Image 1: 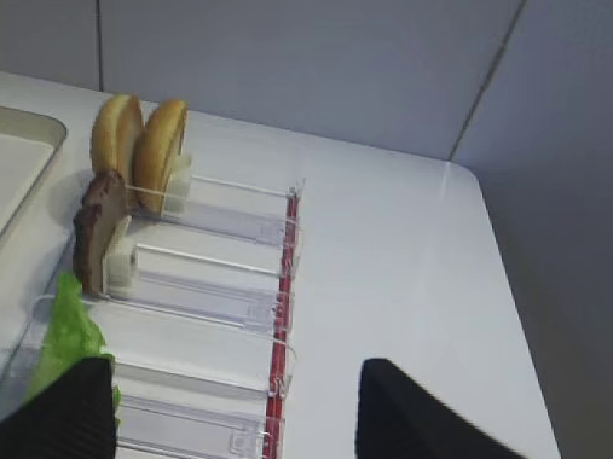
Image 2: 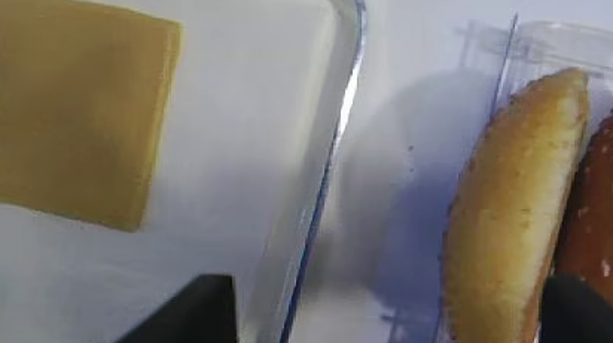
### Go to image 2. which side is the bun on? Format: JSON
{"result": "right"}

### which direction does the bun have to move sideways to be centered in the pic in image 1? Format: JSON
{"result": "right"}

